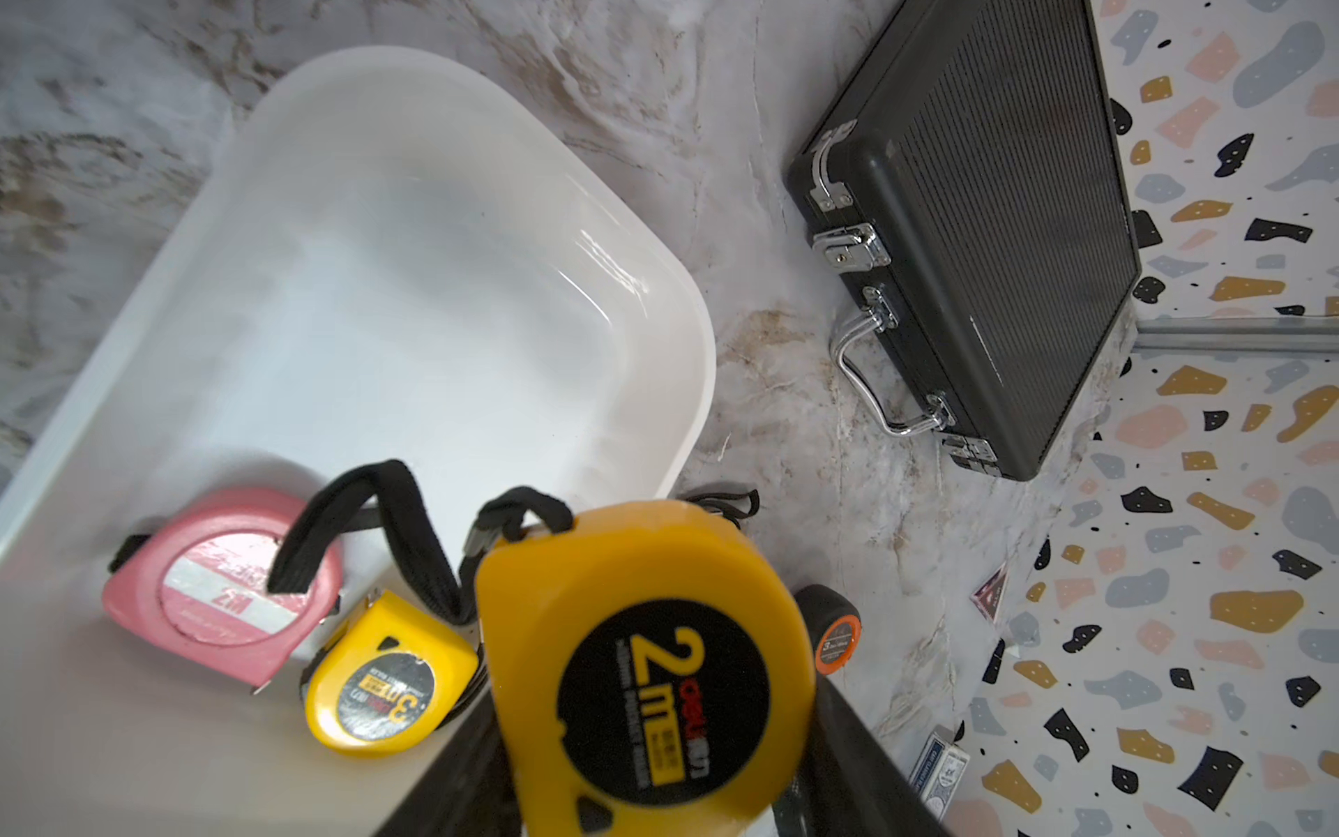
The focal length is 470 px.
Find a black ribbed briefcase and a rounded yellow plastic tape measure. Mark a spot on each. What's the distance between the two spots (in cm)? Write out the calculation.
Black ribbed briefcase: pixel (955, 184), depth ≈ 25.4 cm
Rounded yellow plastic tape measure: pixel (648, 637), depth ≈ 7.0 cm
Offset in the image plane ≈ 22.4 cm
Depth offset = 25.4 − 7.0 = 18.4 cm
Total distance = √(offset in the image plane² + depth offset²) = √(22.4² + 18.4²) = 29.0 cm
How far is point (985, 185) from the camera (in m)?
0.27
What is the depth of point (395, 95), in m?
0.15
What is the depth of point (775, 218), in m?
0.28
